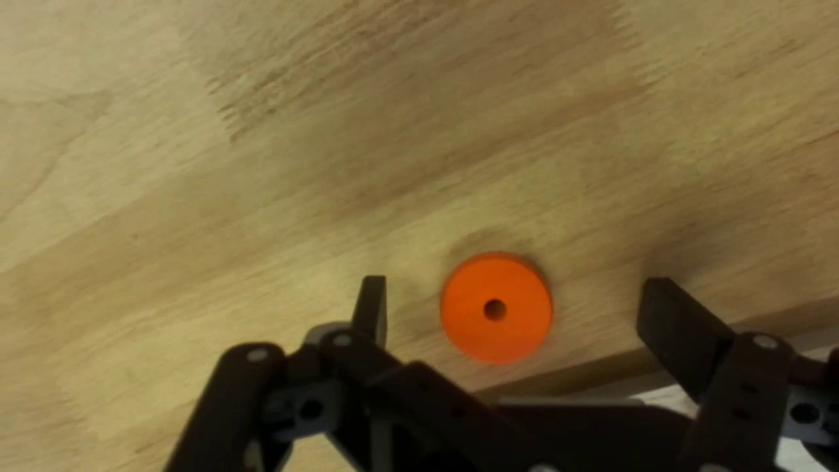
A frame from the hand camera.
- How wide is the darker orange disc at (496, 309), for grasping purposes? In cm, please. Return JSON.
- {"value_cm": 3.6}
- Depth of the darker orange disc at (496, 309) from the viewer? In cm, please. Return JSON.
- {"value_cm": 16.3}
